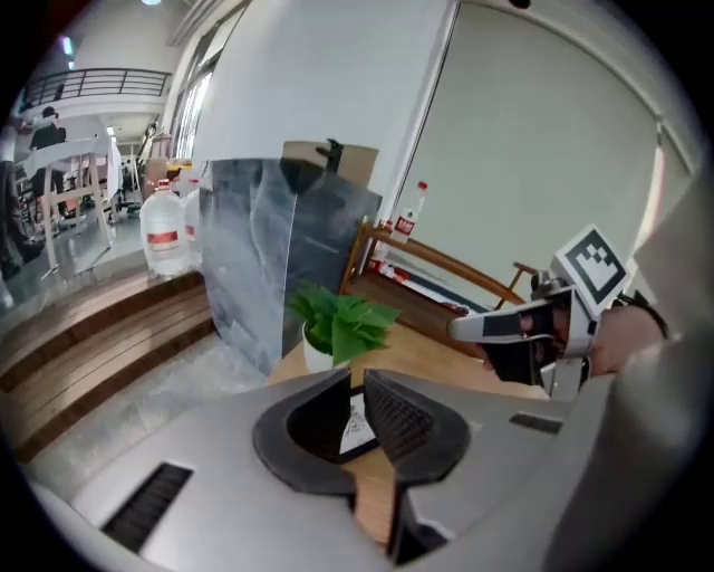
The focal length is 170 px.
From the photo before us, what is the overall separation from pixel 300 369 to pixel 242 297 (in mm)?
333

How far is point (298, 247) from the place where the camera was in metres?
0.35

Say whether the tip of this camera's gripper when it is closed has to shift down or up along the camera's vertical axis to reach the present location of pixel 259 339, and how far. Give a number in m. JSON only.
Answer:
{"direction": "down", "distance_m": 0.131}

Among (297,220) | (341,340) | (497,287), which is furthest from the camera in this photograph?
(497,287)

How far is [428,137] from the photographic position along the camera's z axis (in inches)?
27.81

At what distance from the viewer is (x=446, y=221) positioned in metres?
0.83

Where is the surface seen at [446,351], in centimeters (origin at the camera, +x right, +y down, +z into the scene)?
(29.2, 21.1, 48.8)

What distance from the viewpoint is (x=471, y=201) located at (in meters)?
0.75

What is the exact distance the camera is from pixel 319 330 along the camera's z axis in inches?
8.58

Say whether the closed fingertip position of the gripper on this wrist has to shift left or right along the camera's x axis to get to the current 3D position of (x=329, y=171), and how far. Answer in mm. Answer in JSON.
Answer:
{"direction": "left", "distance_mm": 66}

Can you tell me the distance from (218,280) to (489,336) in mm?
785

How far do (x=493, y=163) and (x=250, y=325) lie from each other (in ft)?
4.48

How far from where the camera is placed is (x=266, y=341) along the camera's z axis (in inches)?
20.04

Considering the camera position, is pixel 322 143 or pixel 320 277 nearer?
pixel 320 277

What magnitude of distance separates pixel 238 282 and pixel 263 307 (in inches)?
5.27

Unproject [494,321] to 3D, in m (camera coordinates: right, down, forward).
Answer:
(0.137, 0.035, 0.138)

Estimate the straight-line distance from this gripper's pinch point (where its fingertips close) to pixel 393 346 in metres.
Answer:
0.37

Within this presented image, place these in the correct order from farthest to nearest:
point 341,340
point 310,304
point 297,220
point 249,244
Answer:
point 249,244 > point 297,220 > point 310,304 > point 341,340

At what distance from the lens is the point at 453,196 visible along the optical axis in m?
0.77

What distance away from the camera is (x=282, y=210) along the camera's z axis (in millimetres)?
302

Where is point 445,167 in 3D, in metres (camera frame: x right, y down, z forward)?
(0.483, -0.646, 0.738)

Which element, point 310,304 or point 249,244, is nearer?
point 310,304

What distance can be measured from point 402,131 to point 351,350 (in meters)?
0.89

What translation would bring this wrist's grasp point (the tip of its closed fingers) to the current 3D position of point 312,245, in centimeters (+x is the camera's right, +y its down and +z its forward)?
(-11.4, -15.4, 28.8)

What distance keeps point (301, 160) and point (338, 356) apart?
1.070ft

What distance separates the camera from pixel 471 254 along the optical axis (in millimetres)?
831

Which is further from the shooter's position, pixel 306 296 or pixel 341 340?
pixel 306 296
